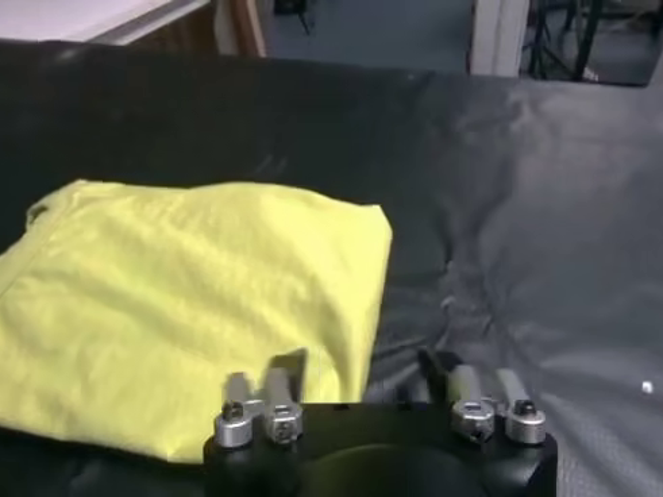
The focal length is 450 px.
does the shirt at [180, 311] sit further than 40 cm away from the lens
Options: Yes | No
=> No
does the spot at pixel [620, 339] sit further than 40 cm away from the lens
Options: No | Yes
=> No
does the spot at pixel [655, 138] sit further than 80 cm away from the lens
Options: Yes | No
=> No
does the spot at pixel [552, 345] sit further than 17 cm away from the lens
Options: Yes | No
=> Yes
